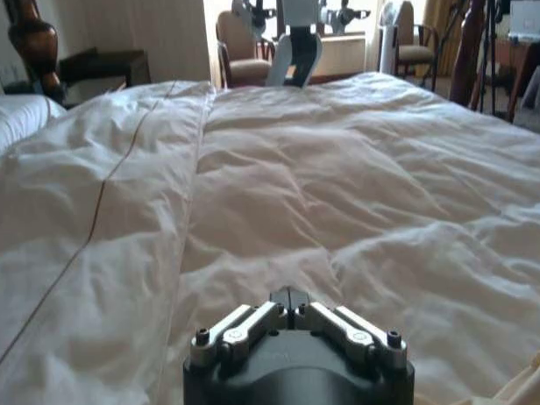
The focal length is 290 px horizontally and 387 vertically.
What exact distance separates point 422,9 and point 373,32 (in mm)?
830

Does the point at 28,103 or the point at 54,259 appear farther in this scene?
the point at 28,103

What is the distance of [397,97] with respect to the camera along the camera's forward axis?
1223 mm

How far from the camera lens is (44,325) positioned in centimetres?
34.1

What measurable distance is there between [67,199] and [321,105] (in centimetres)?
97.4

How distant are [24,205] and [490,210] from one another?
93.4 centimetres

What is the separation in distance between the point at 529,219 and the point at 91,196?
33.50 inches

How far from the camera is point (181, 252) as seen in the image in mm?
525

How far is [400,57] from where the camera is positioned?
11.848ft

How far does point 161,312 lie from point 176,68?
3.038 metres

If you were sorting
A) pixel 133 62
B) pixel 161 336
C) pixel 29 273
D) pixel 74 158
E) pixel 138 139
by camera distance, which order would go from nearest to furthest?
pixel 161 336, pixel 29 273, pixel 74 158, pixel 138 139, pixel 133 62

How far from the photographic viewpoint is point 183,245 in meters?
0.541

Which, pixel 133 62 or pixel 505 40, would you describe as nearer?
pixel 133 62

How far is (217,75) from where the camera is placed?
11.247 ft

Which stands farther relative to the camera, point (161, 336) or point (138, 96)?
point (138, 96)

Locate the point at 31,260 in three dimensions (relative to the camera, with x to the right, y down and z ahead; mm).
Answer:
(-391, 72, 469)

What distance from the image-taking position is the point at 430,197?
62.9 cm

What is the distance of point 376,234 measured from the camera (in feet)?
1.852

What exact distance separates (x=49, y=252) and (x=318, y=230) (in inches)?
19.12

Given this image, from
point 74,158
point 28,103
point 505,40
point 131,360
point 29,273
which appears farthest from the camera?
point 505,40

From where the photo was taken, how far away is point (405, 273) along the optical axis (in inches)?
18.64

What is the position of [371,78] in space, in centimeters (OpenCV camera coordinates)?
(55.0, -50.5, 153.6)

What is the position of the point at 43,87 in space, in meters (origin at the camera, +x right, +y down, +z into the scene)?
(-1.276, -0.487, 1.612)
